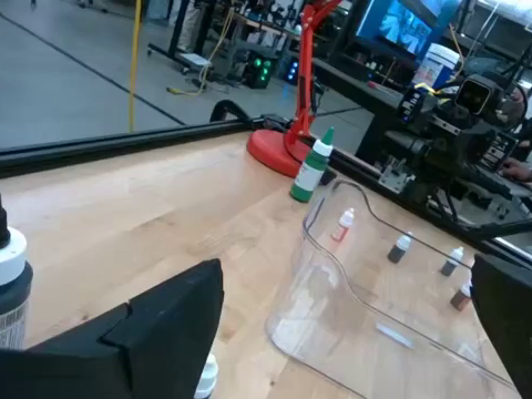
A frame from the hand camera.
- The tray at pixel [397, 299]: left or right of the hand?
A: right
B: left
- A
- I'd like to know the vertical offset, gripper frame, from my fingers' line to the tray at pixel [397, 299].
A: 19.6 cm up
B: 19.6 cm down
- B
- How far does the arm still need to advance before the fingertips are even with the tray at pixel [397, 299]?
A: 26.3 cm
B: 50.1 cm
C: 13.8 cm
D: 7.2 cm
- A
